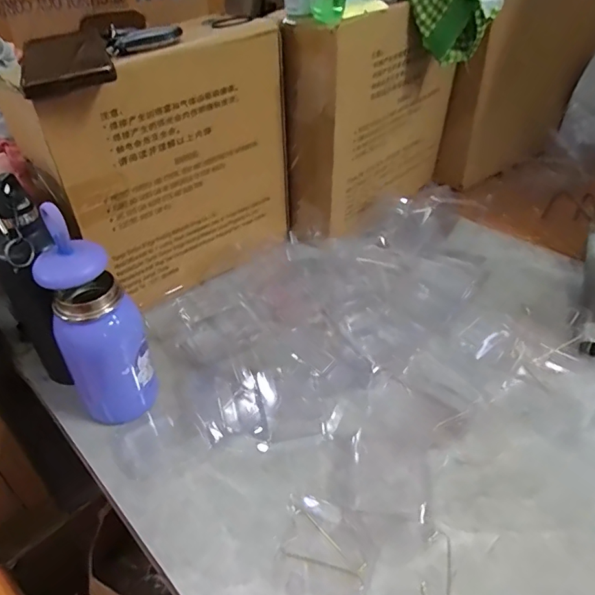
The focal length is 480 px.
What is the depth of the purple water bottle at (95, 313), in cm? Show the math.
Edges: (44, 202), (138, 418)
Real span ≈ 21.3 cm
Span in pixels = sqrt((138 - 44)^2 + (418 - 202)^2) = 236 px
Depth = focal length * real span / span in pixels = 480 * 21.3 / 236 = 43.3 cm
